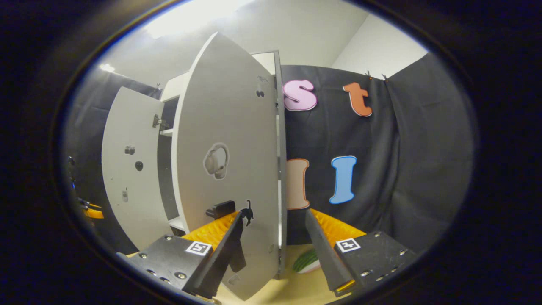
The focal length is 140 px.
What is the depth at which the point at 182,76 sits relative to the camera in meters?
0.403

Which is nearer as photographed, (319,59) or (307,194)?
(307,194)

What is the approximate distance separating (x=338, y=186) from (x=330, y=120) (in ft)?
1.372

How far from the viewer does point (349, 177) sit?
67.7 cm

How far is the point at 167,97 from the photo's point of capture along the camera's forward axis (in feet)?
1.314

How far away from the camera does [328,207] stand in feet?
2.262

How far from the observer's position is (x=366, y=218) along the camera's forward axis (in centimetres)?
65.7

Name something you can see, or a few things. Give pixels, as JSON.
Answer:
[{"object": "short dark handle", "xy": [220, 209]}]

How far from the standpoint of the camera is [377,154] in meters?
0.653

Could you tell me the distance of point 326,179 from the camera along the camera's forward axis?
2.265ft

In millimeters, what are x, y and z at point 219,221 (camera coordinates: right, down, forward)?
(-55, 78, 119)

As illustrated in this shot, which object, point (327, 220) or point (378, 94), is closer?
point (327, 220)

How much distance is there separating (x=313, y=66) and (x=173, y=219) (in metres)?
1.306

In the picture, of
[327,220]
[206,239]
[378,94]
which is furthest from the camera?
[378,94]

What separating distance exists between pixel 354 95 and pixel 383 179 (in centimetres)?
64.3

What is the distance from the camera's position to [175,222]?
0.430 m

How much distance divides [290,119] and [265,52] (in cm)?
41.8

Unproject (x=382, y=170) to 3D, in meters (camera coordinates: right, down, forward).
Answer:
(0.702, 0.105, 0.643)
